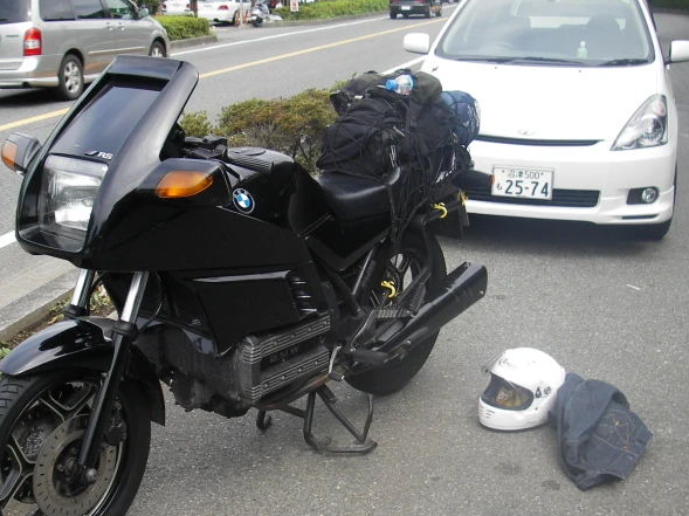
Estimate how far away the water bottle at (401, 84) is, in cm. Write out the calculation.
Opposite edges: (385, 84), (413, 84)
True size ≈ 12.1 cm
Apparent size = 413 − 385 = 28 px
Focal length ≈ 900 px
Depth = focal length × true size / apparent size = 900 × 12.1 / 28 = 388.9 cm
